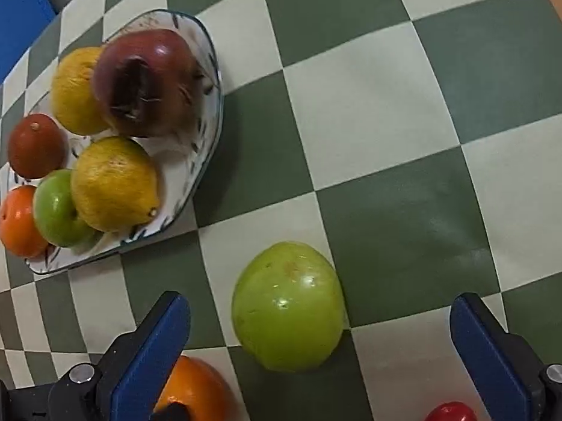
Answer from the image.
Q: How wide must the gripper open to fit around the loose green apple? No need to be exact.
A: Just about 0.05 metres.
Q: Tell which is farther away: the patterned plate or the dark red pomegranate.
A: The patterned plate sits farther back.
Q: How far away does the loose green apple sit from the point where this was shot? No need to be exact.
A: Looks like 0.15 metres.
